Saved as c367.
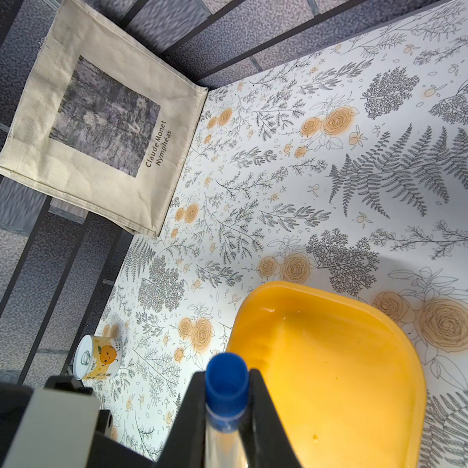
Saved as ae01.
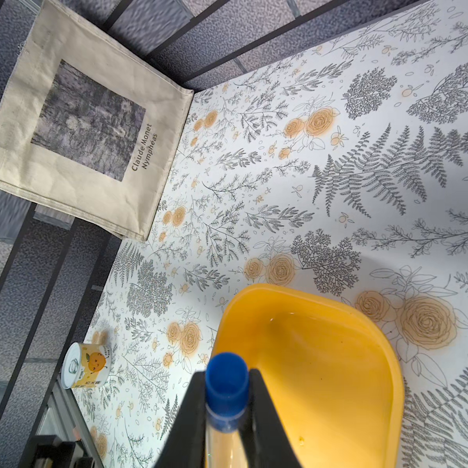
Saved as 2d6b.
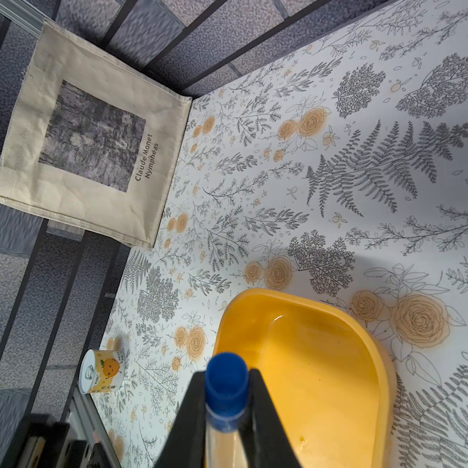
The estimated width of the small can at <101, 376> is 86 mm.
